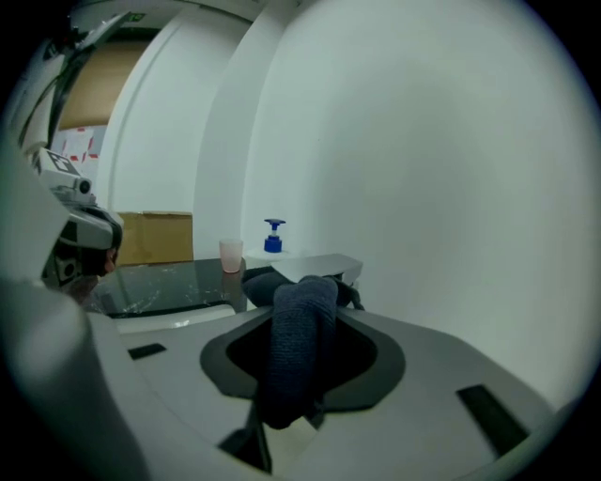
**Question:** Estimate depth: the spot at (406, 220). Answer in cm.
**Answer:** 15.6 centimetres

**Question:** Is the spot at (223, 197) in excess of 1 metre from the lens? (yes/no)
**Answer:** no

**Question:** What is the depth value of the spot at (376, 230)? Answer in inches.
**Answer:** 7.4 inches

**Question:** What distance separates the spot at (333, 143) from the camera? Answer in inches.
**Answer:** 9.1 inches

